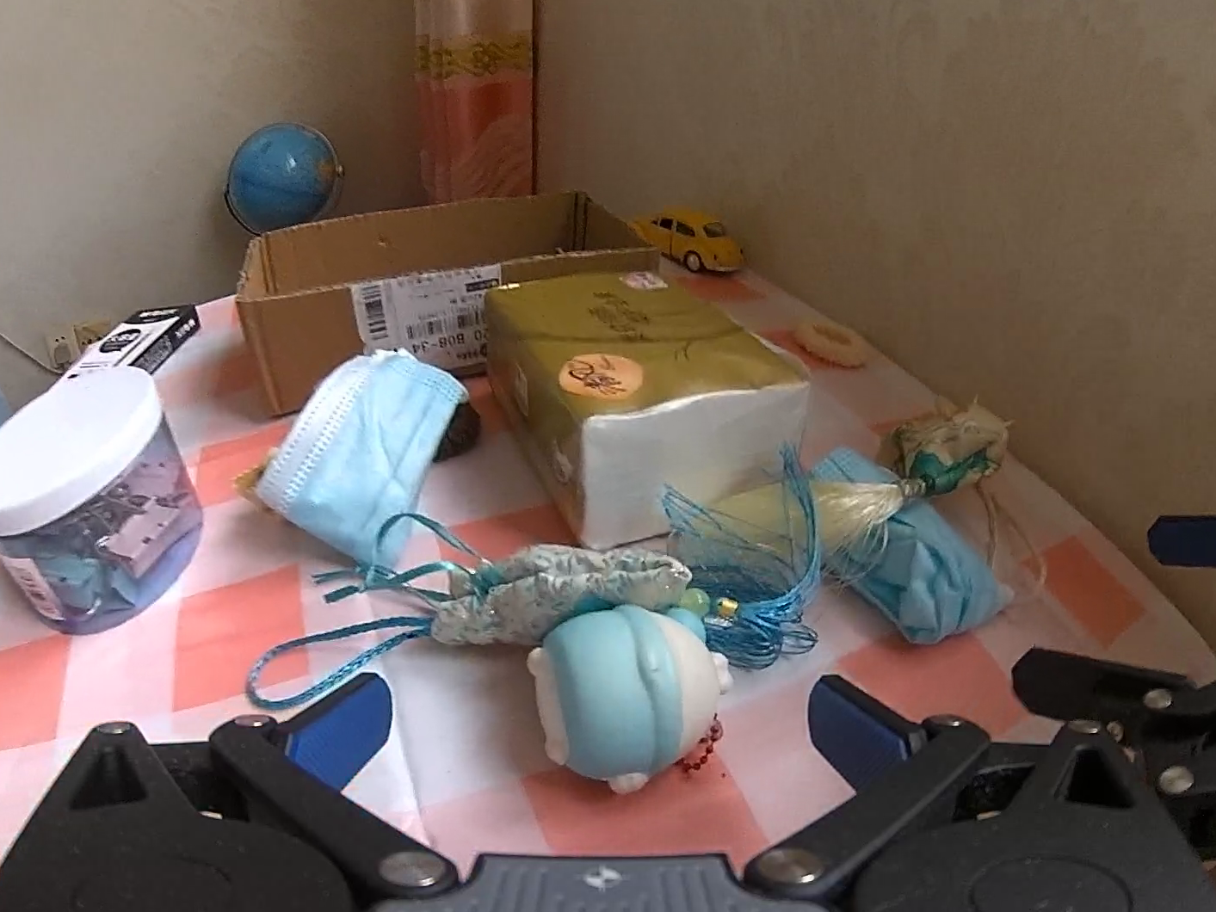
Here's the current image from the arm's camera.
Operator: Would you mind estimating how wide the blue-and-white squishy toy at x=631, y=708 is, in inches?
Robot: Approx. 1.9 inches
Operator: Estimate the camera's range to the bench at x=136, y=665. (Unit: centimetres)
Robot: Approx. 19.1 centimetres
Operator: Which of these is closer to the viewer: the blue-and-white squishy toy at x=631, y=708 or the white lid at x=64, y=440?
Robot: The blue-and-white squishy toy
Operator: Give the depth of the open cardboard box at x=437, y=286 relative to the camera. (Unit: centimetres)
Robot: Approx. 29.5 centimetres
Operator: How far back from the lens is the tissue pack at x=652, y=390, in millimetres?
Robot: Approx. 217 millimetres
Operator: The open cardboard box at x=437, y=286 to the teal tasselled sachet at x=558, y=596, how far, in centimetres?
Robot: Approx. 19.5 centimetres
